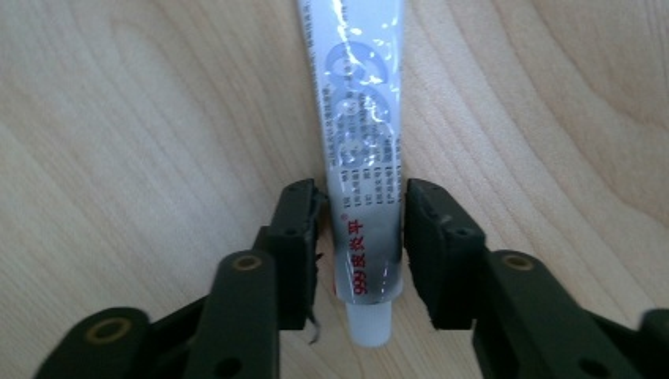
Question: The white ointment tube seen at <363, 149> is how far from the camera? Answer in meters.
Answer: 0.081 meters

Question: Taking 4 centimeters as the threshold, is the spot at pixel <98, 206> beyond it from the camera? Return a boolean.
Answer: true

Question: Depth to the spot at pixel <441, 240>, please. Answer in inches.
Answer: 2.8 inches

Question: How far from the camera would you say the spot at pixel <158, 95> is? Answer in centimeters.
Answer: 9.8 centimeters

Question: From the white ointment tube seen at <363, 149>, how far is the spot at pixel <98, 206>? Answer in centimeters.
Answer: 8.6 centimeters

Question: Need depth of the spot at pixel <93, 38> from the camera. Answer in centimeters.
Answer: 9.3 centimeters

